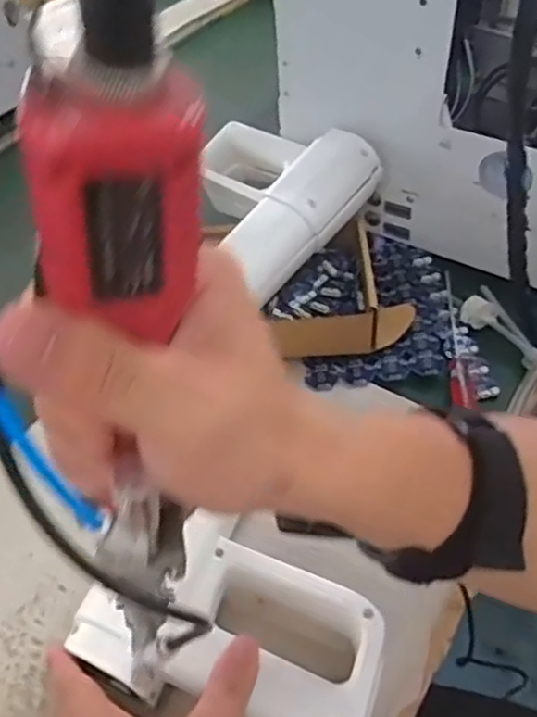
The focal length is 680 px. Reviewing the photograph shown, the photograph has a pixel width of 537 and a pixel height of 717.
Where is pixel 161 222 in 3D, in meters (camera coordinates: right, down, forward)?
(-0.025, -0.032, 0.158)

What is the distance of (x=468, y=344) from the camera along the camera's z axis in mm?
603

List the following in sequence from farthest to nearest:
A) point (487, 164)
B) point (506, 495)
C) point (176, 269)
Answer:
point (487, 164)
point (506, 495)
point (176, 269)

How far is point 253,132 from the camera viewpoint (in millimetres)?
678

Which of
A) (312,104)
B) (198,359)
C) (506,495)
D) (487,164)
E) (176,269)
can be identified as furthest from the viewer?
(312,104)

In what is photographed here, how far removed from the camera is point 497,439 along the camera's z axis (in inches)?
10.99

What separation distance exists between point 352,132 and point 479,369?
0.25 meters

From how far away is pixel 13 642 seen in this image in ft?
1.52

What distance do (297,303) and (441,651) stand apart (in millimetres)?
293

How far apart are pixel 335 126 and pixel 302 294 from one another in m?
0.17

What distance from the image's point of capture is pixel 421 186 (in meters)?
0.64

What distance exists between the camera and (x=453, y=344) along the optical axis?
605mm

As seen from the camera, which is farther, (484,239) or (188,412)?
(484,239)

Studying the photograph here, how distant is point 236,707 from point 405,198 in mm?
466

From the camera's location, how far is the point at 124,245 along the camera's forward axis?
160 millimetres

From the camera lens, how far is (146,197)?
151 mm

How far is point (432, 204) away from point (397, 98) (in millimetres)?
108

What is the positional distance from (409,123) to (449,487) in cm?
42.0

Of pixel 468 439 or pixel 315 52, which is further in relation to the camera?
pixel 315 52

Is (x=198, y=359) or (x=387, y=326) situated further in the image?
(x=387, y=326)

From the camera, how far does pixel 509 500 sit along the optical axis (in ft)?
0.89

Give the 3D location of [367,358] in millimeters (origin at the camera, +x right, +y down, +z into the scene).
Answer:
(86, -2, 598)

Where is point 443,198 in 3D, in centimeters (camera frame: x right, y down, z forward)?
(16.5, -15.2, 63.2)
